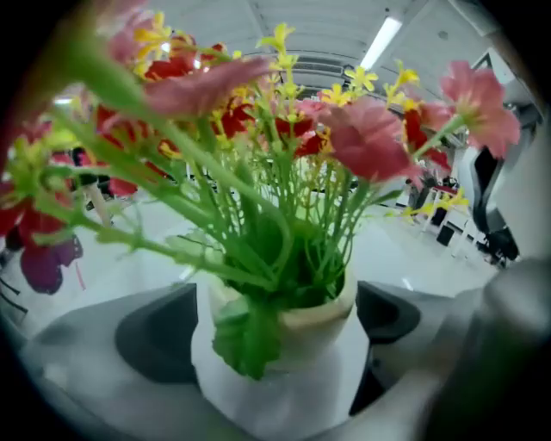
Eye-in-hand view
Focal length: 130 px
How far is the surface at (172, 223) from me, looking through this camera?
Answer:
~1.029m
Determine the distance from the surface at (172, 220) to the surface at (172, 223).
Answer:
~0.081m
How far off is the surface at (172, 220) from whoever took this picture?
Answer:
~1.082m
